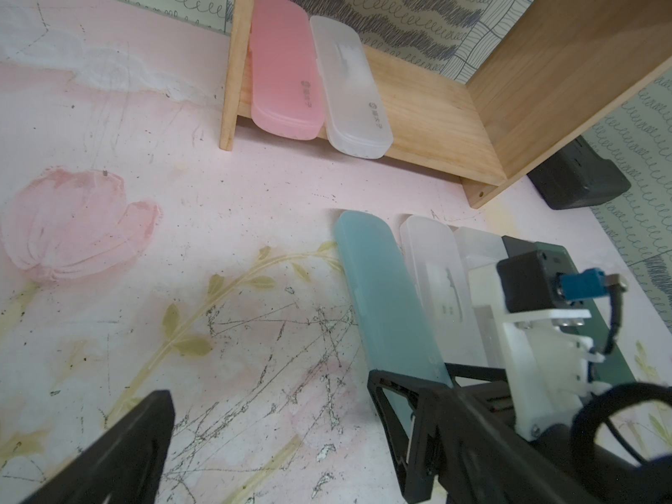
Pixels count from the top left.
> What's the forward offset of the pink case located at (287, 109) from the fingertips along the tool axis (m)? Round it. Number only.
0.24
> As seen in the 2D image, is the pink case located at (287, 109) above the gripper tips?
yes
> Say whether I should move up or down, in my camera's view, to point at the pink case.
up
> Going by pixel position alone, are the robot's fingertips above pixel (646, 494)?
yes
